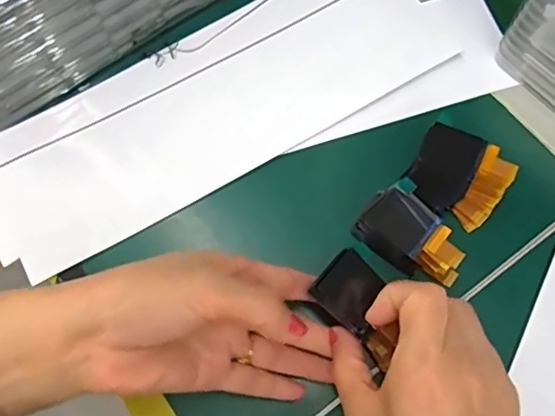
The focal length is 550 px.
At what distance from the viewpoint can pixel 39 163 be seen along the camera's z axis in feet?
1.187

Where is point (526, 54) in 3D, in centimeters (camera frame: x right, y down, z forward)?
(16.1, -9.9, 36.0)

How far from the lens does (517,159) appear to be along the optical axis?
35.9 centimetres

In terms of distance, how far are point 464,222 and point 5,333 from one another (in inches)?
10.06

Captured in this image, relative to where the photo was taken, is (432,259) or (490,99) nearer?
(432,259)

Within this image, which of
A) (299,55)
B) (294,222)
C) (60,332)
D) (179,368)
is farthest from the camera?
(299,55)

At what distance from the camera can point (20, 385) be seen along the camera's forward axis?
0.775 ft

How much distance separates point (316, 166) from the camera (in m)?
0.357

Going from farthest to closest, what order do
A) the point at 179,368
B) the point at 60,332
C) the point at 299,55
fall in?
the point at 299,55
the point at 179,368
the point at 60,332

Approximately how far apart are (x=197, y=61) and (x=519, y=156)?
22.5 cm

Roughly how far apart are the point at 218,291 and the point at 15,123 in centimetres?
21.4

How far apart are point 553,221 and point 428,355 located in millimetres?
158

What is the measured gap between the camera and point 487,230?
1.124 feet

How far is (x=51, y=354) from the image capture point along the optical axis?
0.232m

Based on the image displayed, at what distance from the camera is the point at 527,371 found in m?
0.311

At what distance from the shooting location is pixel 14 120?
0.367 meters

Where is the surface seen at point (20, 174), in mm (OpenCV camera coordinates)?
(-166, -22, 359)

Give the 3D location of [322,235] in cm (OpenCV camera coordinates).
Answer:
(2.8, 1.7, 34.9)

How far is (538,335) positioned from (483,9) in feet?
0.759

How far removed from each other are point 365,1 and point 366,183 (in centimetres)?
14.1

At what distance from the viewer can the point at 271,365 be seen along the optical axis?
0.981ft

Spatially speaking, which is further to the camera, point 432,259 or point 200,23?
point 200,23

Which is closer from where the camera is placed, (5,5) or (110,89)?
(5,5)
